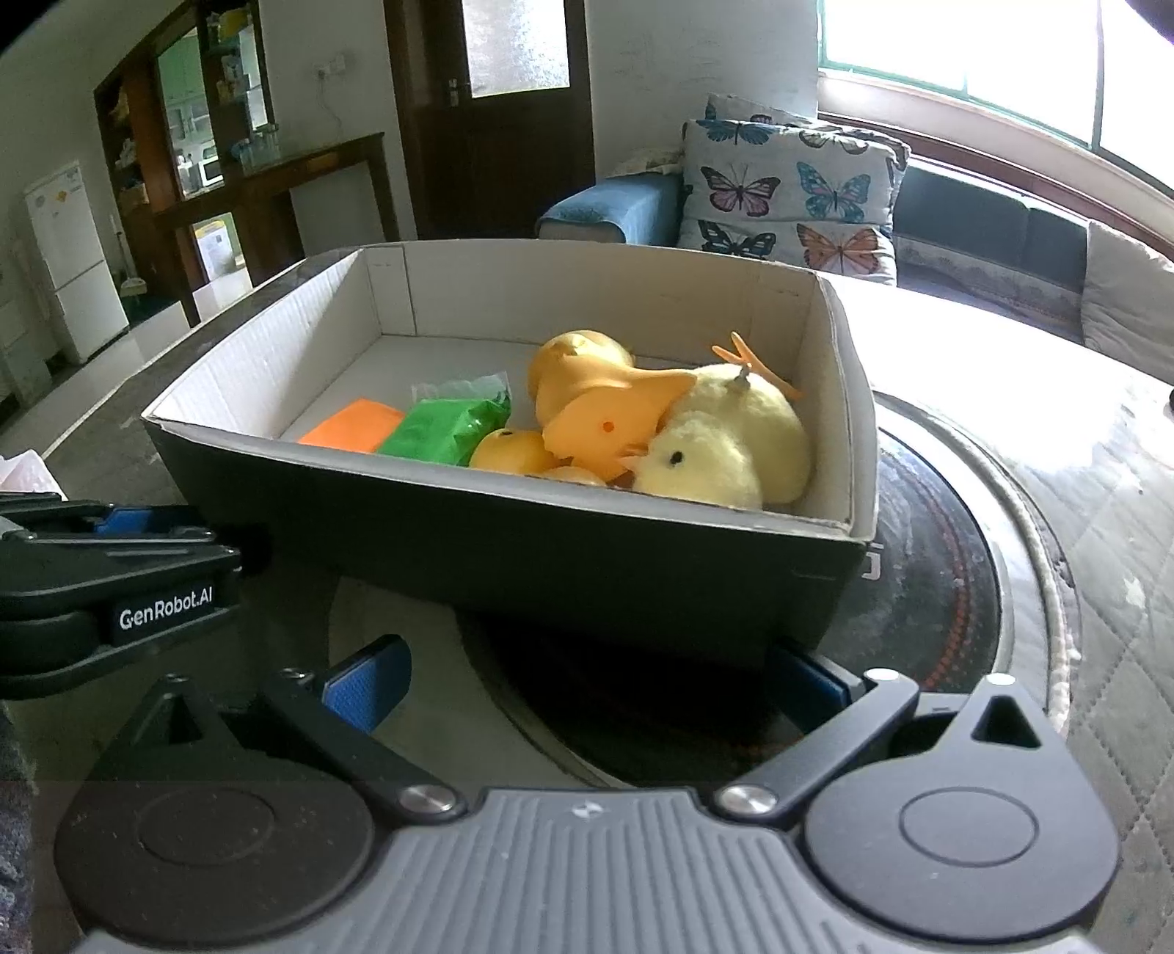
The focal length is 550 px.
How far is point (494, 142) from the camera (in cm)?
192.4
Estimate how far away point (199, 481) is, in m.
0.188
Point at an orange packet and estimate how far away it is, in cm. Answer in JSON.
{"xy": [352, 426], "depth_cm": 23.5}
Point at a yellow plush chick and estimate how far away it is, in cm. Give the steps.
Location: (726, 448)
Edge pixels: (648, 449), (752, 466)
Span in the image = √((752 − 648)² + (466 − 449)²) = 105 px
Physical span ≈ 3.6 cm
Distance = focal length × physical span ÷ span in the image = 550 × 3.6 ÷ 105 = 18.9 cm
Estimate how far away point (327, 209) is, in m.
2.165
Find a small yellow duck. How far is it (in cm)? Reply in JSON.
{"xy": [510, 452], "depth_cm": 19.6}
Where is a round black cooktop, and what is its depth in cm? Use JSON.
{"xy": [946, 602], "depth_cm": 18.2}
